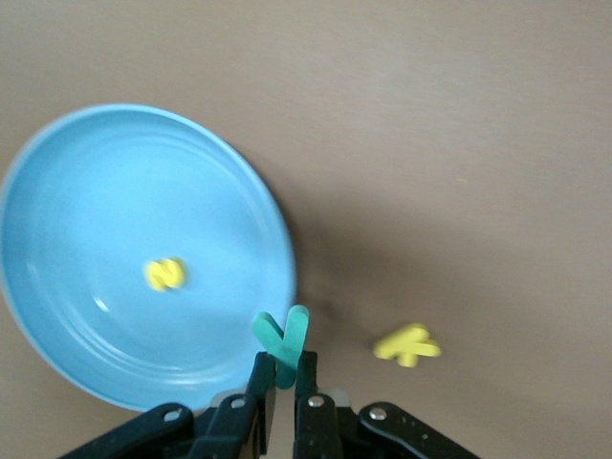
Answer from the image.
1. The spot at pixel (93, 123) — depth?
0.221 meters
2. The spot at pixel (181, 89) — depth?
0.228 meters
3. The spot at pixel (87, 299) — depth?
0.260 meters
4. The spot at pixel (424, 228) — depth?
0.222 meters
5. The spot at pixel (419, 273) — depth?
0.228 meters
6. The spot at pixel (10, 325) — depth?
0.284 meters
